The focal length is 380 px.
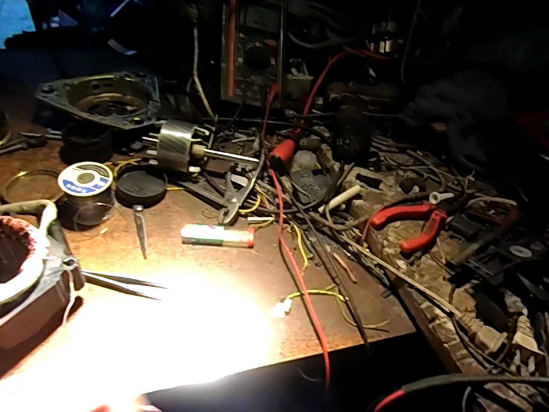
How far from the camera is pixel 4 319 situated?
0.961 ft

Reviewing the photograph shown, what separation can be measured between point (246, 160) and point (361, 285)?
0.220 metres

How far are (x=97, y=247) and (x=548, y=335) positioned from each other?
461mm

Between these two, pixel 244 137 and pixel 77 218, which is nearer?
pixel 77 218

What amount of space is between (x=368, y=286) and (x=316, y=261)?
6.4 centimetres

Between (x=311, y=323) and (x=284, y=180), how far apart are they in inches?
7.63

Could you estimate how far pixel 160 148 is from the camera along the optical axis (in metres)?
0.467

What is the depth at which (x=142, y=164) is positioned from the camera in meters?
0.494

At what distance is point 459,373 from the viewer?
0.339 m

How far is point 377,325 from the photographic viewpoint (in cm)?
39.5

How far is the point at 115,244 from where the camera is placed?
420mm

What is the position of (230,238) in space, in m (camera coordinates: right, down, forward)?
(-0.051, 0.038, 0.445)

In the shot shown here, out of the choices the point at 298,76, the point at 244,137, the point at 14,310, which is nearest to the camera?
the point at 14,310

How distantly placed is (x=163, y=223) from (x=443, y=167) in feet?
1.331

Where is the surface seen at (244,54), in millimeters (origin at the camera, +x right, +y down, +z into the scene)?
(-46, -232, 581)

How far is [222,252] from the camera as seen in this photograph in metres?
0.437

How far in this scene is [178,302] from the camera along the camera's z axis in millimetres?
401

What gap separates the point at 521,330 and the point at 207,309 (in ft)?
1.028

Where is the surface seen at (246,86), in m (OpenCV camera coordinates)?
(-0.043, -0.184, 0.583)

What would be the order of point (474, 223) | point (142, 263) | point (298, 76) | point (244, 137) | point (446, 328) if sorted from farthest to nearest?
1. point (298, 76)
2. point (244, 137)
3. point (474, 223)
4. point (142, 263)
5. point (446, 328)

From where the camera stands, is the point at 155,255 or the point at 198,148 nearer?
the point at 155,255

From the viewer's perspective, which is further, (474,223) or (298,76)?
(298,76)

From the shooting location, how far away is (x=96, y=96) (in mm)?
588
